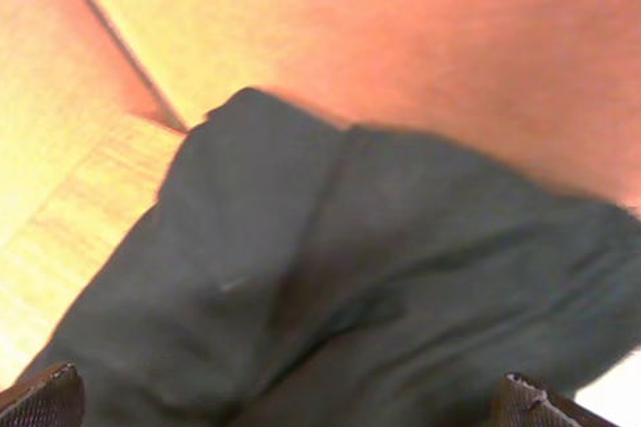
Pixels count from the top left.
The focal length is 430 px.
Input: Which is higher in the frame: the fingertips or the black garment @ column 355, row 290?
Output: The black garment @ column 355, row 290
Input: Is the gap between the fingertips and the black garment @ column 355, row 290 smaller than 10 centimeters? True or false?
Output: True
